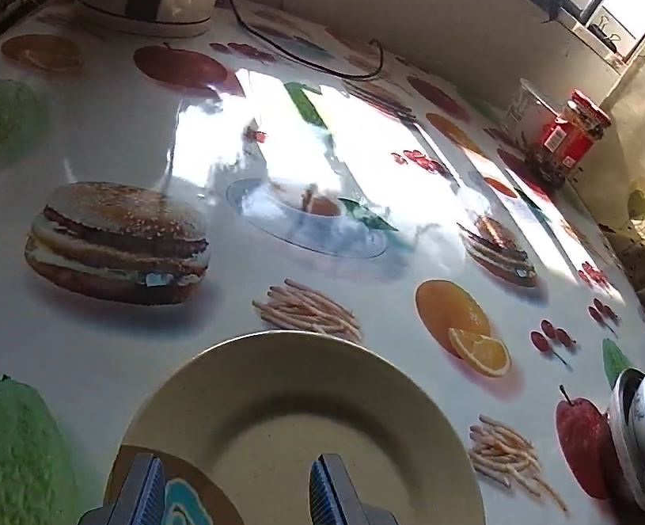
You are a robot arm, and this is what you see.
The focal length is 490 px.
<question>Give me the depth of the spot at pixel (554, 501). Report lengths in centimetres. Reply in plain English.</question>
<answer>25.3 cm or so.</answer>
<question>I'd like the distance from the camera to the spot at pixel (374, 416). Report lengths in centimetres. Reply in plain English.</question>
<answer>19.4 cm.</answer>
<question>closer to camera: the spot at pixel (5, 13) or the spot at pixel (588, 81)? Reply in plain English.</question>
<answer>Looks like the spot at pixel (5, 13).</answer>
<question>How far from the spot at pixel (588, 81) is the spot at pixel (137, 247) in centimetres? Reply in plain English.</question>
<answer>Best guess: 87.1 cm.</answer>
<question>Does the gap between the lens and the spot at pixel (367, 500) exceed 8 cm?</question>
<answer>yes</answer>
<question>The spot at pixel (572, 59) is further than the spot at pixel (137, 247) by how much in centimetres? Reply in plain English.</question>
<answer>Roughly 50.2 cm.</answer>
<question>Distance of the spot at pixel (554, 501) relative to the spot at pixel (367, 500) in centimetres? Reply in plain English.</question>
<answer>~16.0 cm</answer>
